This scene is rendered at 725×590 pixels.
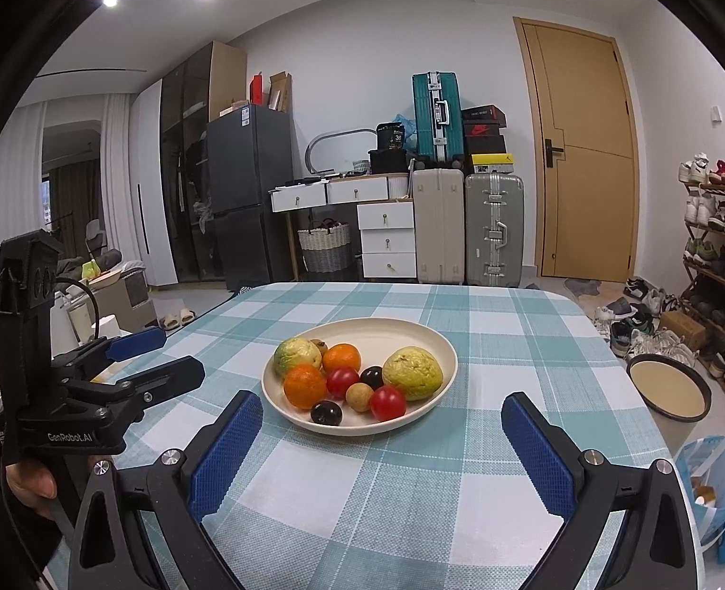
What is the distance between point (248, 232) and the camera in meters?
2.272

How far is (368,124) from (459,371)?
7.920ft

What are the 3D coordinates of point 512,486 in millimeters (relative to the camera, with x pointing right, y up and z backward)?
(102, -130, -148)

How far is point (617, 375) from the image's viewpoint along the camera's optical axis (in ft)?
0.732

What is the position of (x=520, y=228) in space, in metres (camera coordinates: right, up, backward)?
(0.962, 0.425, -1.573)

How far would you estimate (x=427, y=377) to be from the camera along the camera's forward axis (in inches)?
9.01

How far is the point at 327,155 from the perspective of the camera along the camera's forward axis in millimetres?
2322

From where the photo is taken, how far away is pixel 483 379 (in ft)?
0.892

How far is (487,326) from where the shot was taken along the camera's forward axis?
37.9 cm

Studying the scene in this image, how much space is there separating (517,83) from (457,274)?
1774 mm

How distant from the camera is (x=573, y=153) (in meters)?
1.756

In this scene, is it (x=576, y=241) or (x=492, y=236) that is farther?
(x=576, y=241)

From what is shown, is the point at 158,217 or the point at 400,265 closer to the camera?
the point at 400,265

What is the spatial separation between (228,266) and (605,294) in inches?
128.21

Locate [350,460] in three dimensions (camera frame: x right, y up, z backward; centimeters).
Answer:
(-1.1, -12.5, -19.6)

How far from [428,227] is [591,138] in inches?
71.05

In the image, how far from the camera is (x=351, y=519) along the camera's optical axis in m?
0.146

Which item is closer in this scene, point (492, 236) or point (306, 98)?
point (492, 236)

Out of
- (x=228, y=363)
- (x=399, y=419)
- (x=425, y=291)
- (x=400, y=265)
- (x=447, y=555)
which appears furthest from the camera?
(x=400, y=265)

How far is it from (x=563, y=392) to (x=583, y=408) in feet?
0.097

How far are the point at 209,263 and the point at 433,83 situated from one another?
266.2 cm

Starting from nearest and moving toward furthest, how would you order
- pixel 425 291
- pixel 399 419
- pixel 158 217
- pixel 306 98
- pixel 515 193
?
pixel 399 419 → pixel 425 291 → pixel 515 193 → pixel 306 98 → pixel 158 217

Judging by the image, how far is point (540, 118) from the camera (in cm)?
174.6
